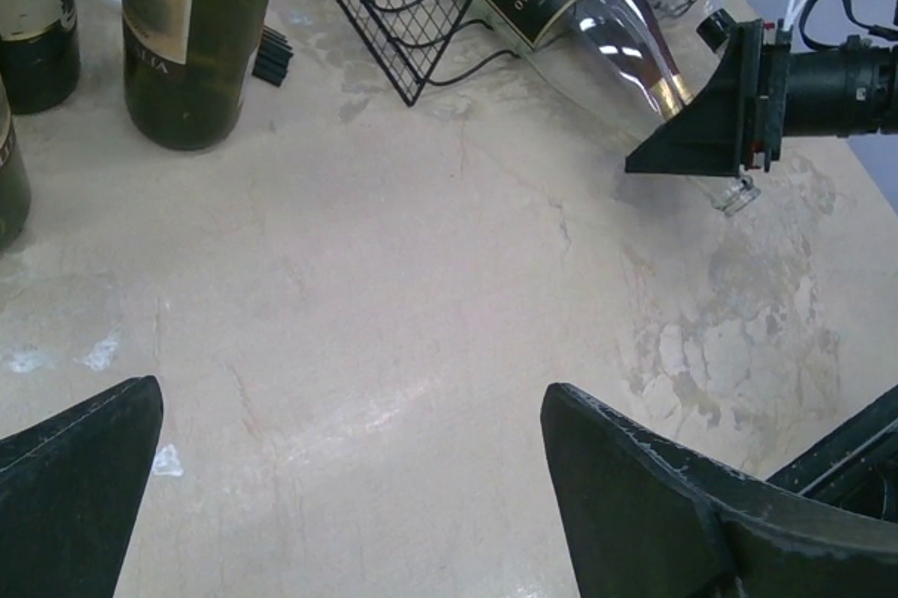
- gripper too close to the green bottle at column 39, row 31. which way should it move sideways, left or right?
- right
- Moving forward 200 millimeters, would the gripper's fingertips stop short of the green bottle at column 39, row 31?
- yes
